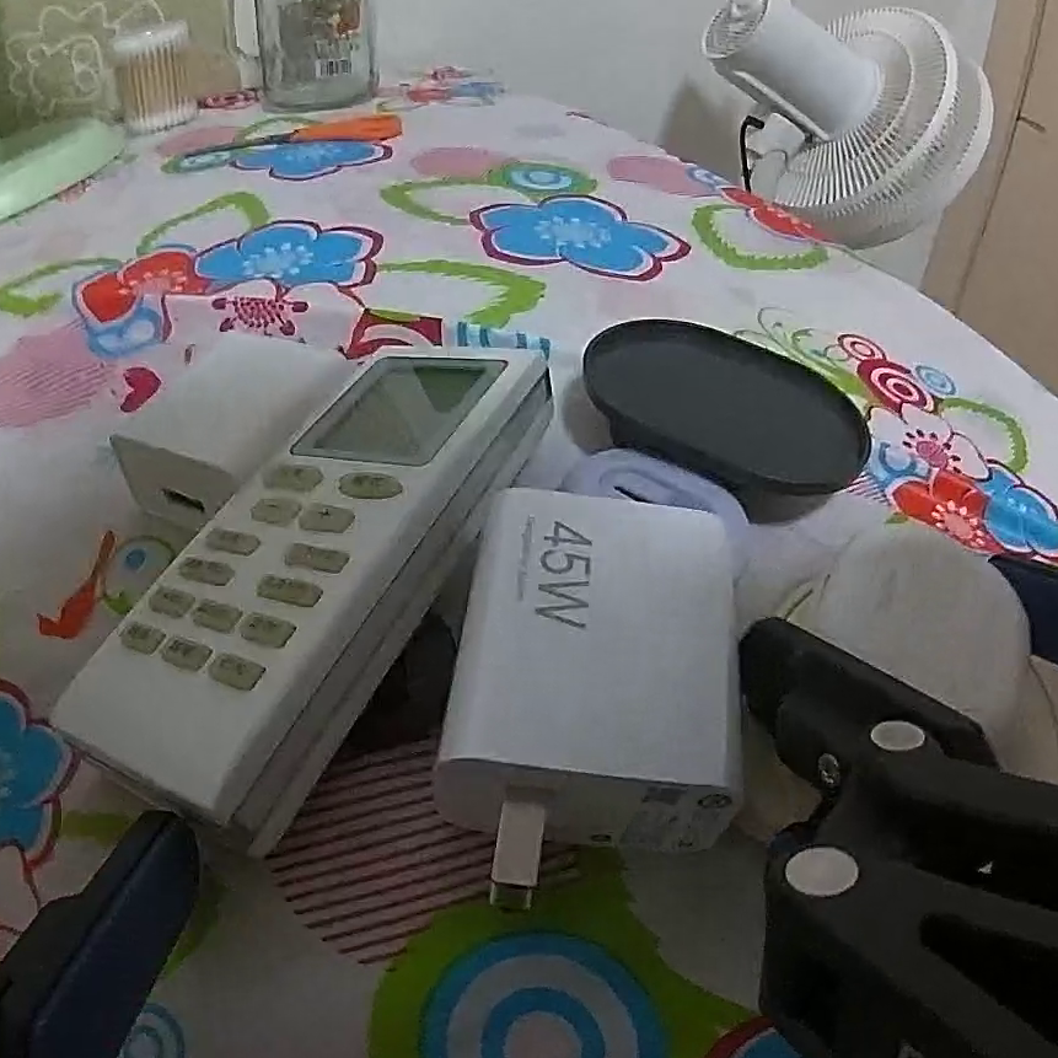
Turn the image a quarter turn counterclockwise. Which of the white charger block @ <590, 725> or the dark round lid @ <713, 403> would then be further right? The white charger block.
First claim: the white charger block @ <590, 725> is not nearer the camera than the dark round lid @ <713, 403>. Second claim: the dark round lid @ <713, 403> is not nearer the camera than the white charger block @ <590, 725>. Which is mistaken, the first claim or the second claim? The first claim.
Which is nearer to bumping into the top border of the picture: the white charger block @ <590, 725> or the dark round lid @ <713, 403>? The dark round lid.
